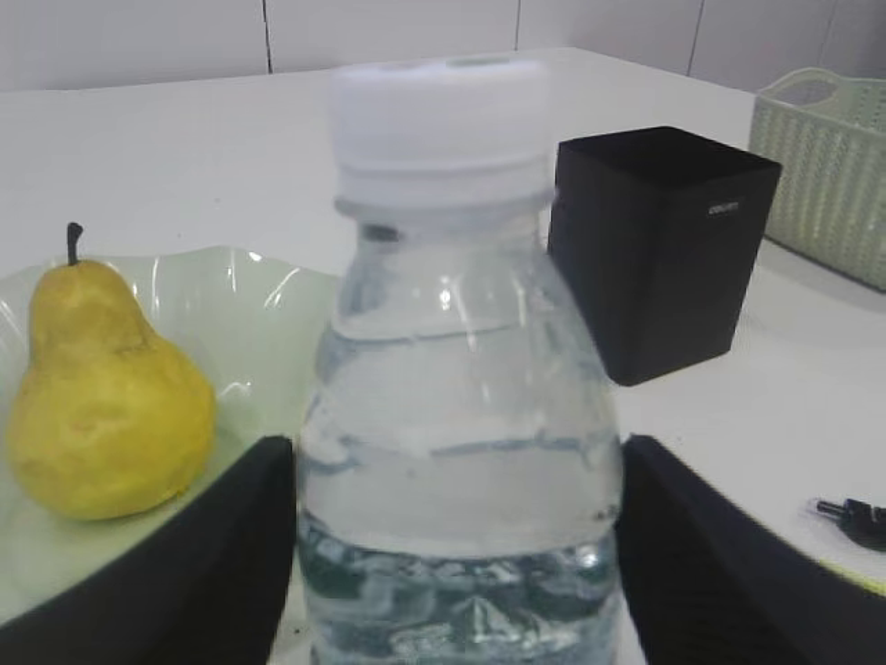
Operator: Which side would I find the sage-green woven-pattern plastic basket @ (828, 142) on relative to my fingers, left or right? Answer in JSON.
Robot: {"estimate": "right"}
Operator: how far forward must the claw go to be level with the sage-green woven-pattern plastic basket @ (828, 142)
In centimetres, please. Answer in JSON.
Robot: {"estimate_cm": 31.9}
